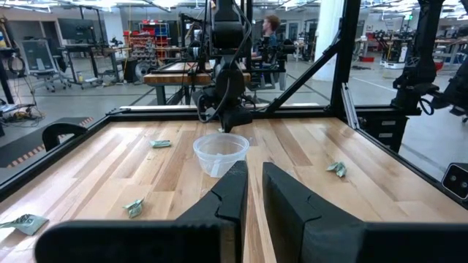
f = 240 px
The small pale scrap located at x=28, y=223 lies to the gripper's left.
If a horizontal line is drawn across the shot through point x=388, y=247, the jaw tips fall above it.
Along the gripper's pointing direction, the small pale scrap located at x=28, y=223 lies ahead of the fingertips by 16.5 cm.
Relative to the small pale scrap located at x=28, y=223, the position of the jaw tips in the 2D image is higher.
